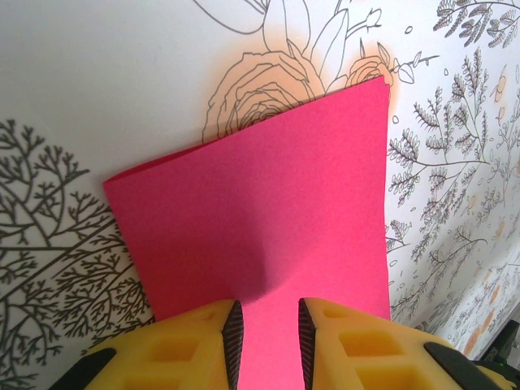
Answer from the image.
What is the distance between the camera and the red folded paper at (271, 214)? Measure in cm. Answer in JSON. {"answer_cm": 9.1}
